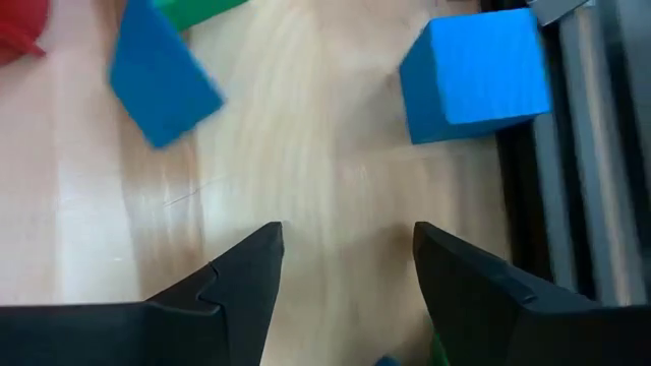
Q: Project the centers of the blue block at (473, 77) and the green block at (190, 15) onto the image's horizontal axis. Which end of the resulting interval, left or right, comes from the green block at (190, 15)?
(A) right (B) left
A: (B) left
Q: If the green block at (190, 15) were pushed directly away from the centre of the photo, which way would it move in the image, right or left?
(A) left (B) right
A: (A) left
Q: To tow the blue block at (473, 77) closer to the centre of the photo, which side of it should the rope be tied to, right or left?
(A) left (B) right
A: (A) left
